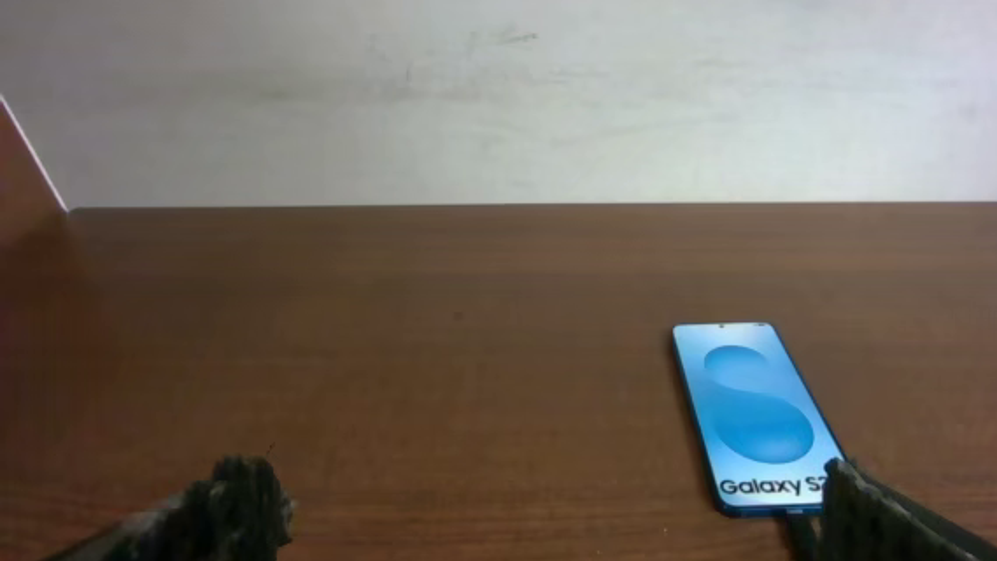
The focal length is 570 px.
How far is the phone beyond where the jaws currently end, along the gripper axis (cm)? About 18 cm.
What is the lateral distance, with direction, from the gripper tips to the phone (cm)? 12 cm right.
